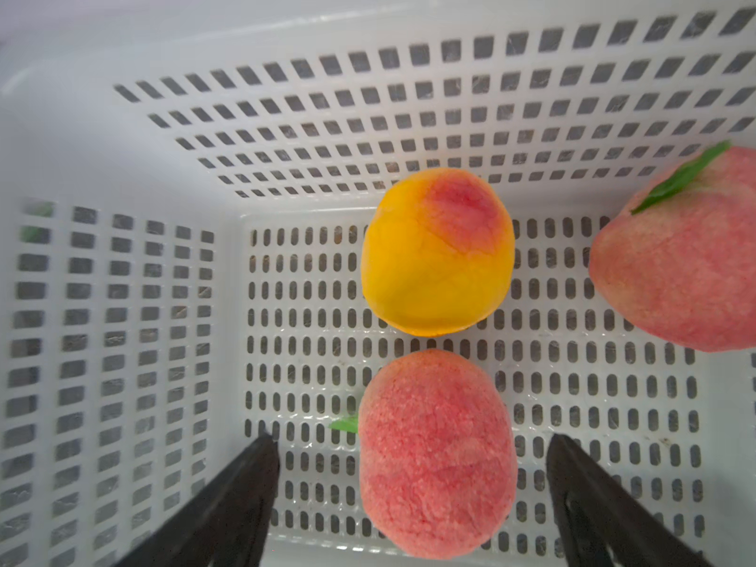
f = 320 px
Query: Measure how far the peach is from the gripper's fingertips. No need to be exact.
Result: 1 inch
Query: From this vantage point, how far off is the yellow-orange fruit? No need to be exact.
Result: 5 inches
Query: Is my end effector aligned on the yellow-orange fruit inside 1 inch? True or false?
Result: false
